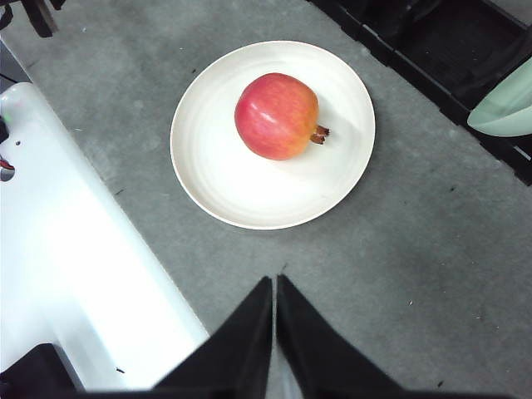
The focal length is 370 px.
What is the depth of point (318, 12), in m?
0.433
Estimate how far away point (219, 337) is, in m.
0.084
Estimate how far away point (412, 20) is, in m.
0.347
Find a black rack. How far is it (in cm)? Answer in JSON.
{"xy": [453, 47], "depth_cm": 38.5}
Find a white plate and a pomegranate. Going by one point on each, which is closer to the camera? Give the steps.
White plate: at (248, 190), depth ≈ 37.4 cm
Pomegranate: at (276, 112), depth ≈ 31.1 cm
Comparison: 31.1 < 37.4
Answer: pomegranate
